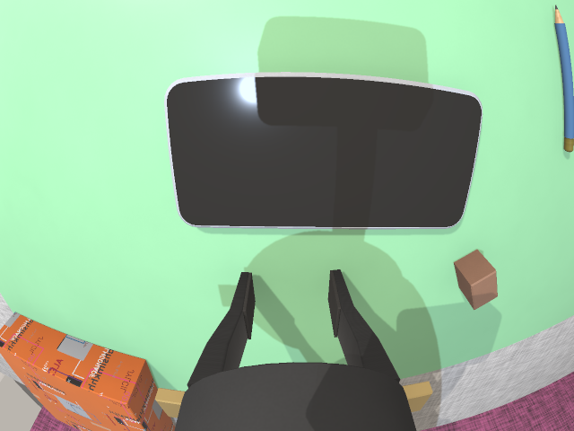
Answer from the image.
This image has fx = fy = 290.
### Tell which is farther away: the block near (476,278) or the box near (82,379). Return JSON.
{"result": "box"}

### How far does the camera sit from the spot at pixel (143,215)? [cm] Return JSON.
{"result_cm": 13.9}

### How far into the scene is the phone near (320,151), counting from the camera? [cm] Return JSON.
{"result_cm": 11.6}

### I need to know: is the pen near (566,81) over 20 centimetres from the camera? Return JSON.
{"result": false}

